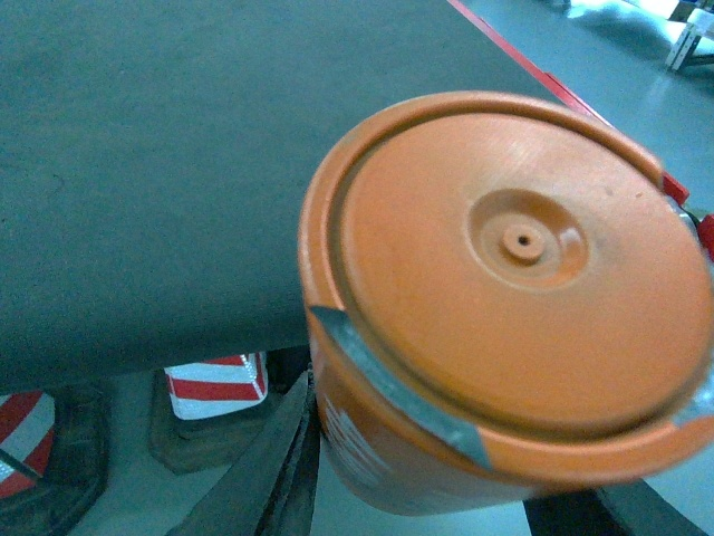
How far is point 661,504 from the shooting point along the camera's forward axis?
6.8cm

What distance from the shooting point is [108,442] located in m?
0.976

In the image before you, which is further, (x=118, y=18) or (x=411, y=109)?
(x=118, y=18)

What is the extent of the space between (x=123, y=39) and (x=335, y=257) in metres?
0.818

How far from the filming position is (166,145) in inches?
19.01

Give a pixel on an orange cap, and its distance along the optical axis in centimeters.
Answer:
(509, 303), 6.0 centimeters

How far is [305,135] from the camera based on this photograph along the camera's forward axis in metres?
0.512

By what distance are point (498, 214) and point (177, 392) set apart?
3.064ft

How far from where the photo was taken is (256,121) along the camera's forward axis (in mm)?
529

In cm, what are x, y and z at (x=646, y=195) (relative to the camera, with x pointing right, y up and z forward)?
(4.0, 1.1, 6.3)

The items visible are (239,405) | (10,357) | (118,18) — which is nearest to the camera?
(10,357)

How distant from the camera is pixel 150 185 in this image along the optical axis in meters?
0.430

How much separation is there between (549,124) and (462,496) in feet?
0.195

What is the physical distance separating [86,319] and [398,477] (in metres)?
0.332

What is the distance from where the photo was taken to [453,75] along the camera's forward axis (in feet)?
2.153

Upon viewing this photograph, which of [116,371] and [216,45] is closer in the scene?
[116,371]

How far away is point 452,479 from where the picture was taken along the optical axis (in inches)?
2.60

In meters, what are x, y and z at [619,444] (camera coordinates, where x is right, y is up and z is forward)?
(0.033, -0.022, 0.056)
